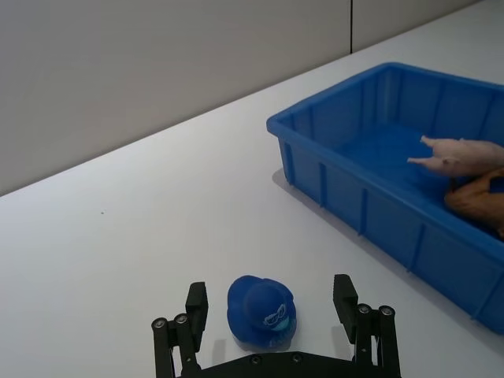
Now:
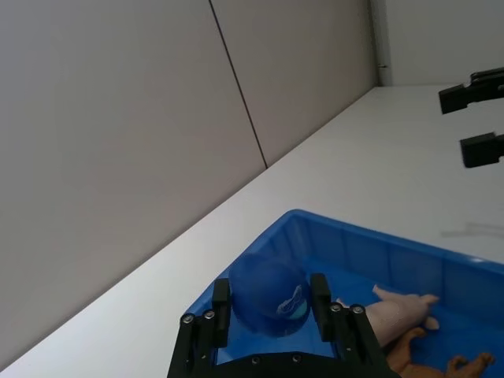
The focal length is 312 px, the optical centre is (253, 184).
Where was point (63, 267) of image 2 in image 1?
[151, 84]
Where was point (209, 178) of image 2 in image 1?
[295, 44]
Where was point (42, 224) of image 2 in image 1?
[142, 33]
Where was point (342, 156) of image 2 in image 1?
[438, 53]
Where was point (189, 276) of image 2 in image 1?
[262, 121]
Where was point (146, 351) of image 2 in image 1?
[218, 163]
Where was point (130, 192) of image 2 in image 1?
[221, 30]
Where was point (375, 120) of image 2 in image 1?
[486, 27]
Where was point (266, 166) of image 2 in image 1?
[351, 51]
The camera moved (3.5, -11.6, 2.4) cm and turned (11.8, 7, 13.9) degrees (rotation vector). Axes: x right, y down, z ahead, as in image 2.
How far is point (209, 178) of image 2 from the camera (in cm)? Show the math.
Match in image 1: (295, 44)
Lens distortion: small
With the camera's turn undone = (295, 44) rotated by (-11.8, -7, -13.9) degrees = (230, 114)
Parallax in y = 114 − 178 = -64 px
Pixels from centre = 114 − 184 = -70 px
Depth = (focal length × move down − pixels from centre × move ahead) / parallax = (312 × (-11.6) − (-70) × 2.4) / (-64) = (-3619.2 − (-168)) / (-64) = -3451.2 / (-64) = 53.9 cm
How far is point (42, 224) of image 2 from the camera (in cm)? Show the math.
Match in image 1: (142, 33)
Lens distortion: small
With the camera's turn undone = (142, 33) rotated by (-11.8, -7, -13.9) degrees = (80, 134)
Parallax in y = 134 − 224 = -90 px
Pixels from centre = 134 − 184 = -50 px
Depth = (focal length × move down − pixels from centre × move ahead) / parallax = (312 × (-11.6) − (-50) × 2.4) / (-90) = (-3619.2 − (-120)) / (-90) = -3499.2 / (-90) = 38.9 cm
